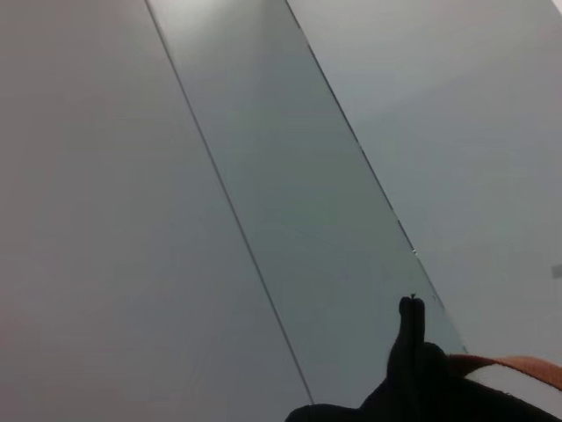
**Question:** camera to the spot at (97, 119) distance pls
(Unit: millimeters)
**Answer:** approximately 625 millimeters

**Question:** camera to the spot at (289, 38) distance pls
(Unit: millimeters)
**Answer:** approximately 1047 millimeters

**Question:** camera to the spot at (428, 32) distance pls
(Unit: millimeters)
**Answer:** approximately 997 millimeters

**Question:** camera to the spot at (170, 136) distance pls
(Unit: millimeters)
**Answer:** approximately 698 millimeters

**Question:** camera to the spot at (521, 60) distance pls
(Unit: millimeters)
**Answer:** approximately 919 millimeters

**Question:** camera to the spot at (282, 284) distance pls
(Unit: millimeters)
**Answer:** approximately 716 millimeters

